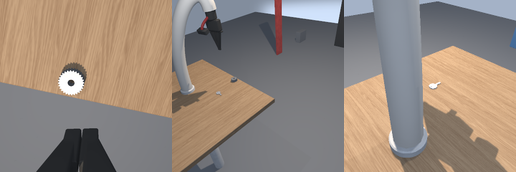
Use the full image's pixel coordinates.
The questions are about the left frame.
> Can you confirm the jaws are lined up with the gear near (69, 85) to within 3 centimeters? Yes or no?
No
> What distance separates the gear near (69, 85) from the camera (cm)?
36.1
